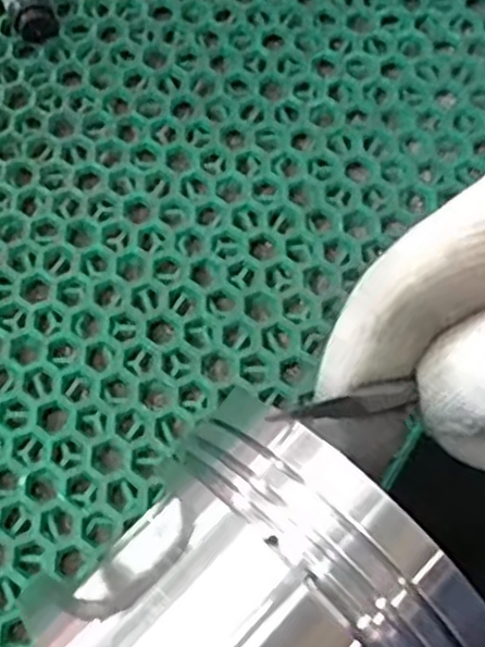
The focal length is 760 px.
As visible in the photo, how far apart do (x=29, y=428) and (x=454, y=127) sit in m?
0.17

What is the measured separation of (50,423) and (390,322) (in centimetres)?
11.8

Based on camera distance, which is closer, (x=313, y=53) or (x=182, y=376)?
(x=182, y=376)

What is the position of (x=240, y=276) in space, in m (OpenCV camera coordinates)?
(-0.001, -0.015, 0.247)

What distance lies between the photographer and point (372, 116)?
0.880ft

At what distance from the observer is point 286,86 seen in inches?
10.70

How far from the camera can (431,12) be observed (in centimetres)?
28.4

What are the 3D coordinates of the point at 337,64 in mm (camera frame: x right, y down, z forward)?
(33, -92, 276)

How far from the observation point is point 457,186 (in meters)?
0.26

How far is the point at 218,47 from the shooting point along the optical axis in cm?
27.6

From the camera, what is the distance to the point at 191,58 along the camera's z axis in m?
0.28

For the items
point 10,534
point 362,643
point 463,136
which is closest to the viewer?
point 362,643

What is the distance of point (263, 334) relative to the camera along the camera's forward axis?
0.785 feet

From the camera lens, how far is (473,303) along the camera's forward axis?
0.541 ft

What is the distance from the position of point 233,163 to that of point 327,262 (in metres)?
0.05

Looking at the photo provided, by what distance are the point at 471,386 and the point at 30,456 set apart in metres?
0.13

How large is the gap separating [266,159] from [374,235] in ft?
0.15

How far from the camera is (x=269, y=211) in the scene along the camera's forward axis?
254 millimetres

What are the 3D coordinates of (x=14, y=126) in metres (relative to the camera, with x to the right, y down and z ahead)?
(-0.080, -0.069, 0.263)

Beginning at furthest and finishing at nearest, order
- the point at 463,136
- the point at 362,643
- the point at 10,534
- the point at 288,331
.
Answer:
1. the point at 463,136
2. the point at 288,331
3. the point at 10,534
4. the point at 362,643

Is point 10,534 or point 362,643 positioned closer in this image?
point 362,643

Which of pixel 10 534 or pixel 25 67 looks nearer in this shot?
pixel 10 534

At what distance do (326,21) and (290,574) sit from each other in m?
0.22
